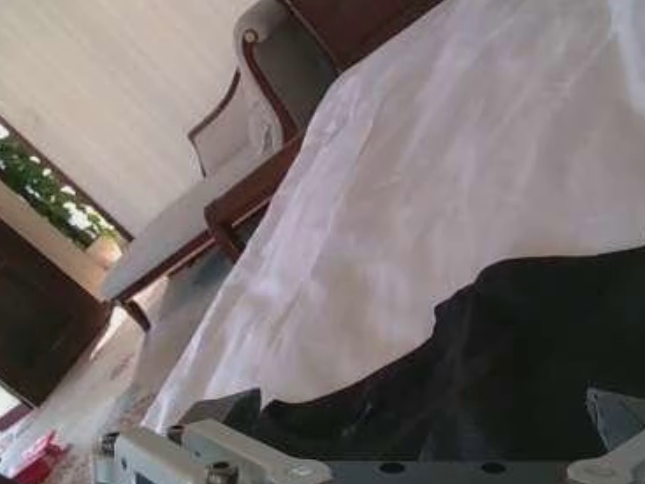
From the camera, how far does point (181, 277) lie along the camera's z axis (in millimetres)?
4414

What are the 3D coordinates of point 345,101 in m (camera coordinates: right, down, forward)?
(0.047, -0.278, 1.367)

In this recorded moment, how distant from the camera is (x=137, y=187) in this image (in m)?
4.423

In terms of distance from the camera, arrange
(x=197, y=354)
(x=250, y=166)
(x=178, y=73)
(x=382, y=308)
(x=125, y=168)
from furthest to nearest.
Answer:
(x=125, y=168) → (x=178, y=73) → (x=250, y=166) → (x=197, y=354) → (x=382, y=308)

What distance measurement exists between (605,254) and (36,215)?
17.316ft

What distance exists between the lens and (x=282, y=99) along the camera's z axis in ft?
9.972

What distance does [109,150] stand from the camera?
14.165 feet

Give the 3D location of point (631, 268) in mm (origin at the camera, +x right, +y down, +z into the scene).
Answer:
(184, 16, 394)

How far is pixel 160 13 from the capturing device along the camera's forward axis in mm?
3720

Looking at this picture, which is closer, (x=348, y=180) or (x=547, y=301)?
(x=547, y=301)

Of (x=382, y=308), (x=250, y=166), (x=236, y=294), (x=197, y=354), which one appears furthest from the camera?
(x=250, y=166)

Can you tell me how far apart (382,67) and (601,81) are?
76.9 centimetres

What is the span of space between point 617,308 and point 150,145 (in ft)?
13.334

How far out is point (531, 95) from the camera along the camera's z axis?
680mm

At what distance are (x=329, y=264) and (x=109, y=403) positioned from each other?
3056mm

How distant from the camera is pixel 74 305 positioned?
5.080 meters

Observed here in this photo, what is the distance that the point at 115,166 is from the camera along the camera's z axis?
4368mm

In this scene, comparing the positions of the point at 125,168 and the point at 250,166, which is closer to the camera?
the point at 250,166

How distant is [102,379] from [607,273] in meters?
3.889

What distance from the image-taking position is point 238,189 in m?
1.850

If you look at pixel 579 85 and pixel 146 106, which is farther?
pixel 146 106

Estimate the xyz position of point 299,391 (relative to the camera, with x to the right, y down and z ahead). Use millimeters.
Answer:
(-18, 122, 566)

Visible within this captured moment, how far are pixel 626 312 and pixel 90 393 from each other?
390.8 cm
